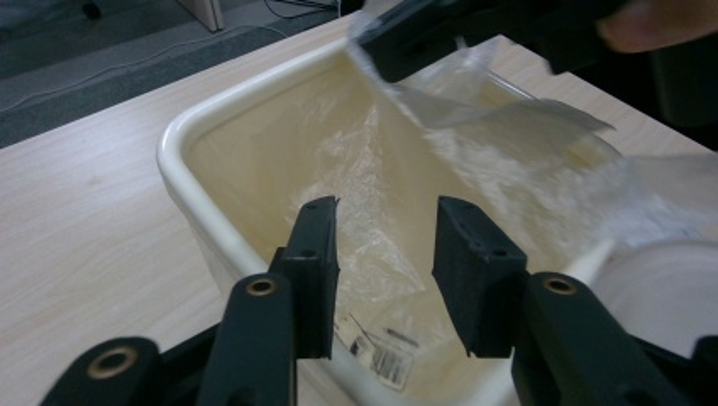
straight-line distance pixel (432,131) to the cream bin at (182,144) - 13.1 cm
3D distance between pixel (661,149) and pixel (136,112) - 54.8 cm
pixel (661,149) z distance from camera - 39.3 cm
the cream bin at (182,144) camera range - 14.7 cm
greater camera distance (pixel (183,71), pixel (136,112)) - Pixel (183,71)
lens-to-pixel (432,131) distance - 21.1 cm
